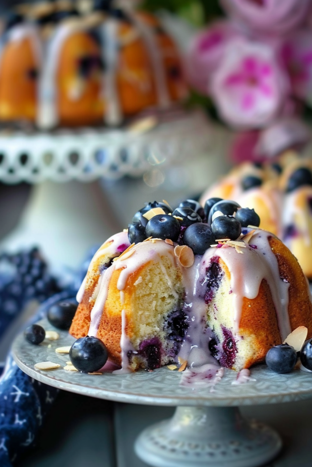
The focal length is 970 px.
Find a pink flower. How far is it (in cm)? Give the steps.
Position in the image: (249, 85)
Edges: (248, 42), (249, 128)
Apparent size = sqrt((249 - 248)^2 + (128 - 42)^2) = 86 px
Physical size: about 5.8 cm
Depth = focal length * physical size / apparent size = 970 * 5.8 / 86 = 65.4 cm
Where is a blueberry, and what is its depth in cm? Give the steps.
Position in the image: (148, 208)
Edges: (132, 219), (168, 204)
Apparent size = sqrt((168 - 132)^2 + (219 - 204)^2) = 39 px
Physical size: about 1.7 cm
Depth = focal length * physical size / apparent size = 970 * 1.7 / 39 = 42.3 cm
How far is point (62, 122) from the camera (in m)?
0.609
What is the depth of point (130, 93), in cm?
61.0
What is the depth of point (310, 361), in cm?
37.8
